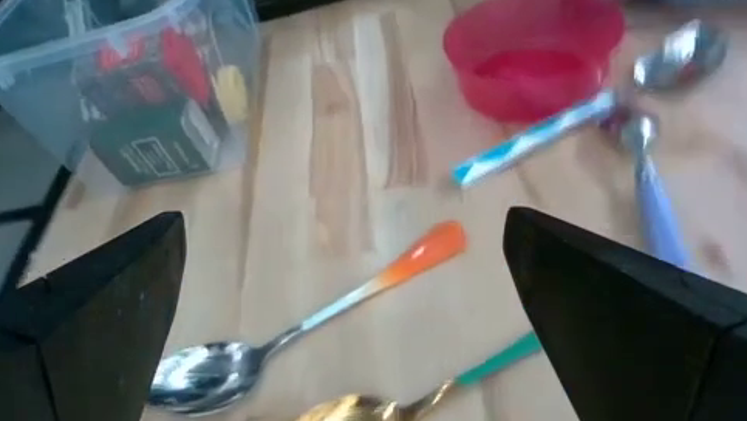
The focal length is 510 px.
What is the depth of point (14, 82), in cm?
33.8
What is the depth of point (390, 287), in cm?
29.4
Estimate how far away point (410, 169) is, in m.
0.35
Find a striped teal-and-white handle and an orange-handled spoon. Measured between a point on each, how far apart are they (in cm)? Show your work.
Striped teal-and-white handle: at (500, 157), depth ≈ 32.4 cm
Orange-handled spoon: at (208, 373), depth ≈ 26.4 cm
Difference in the image plane ≈ 20.9 cm
Depth difference = 32.4 - 26.4 = 6.0 cm
Distance = sqrt(difference in the image plane^2 + depth difference^2) = sqrt(20.9^2 + 6.0^2) = 21.7 cm
